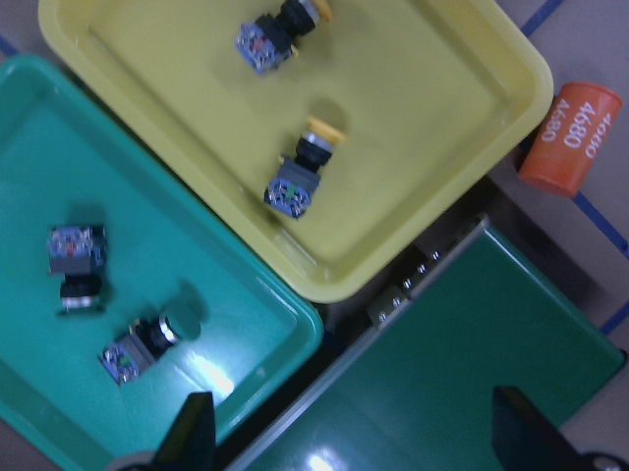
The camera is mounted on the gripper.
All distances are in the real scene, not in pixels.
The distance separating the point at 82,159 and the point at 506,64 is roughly 35.0 centimeters.
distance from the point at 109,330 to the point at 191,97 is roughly 21.1 centimeters
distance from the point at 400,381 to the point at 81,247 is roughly 26.6 centimeters
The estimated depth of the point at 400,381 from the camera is 33.3 centimeters.
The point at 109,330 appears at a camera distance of 39.7 centimeters.
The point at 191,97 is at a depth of 37.2 centimeters.
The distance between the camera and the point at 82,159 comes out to 37.7 centimeters.
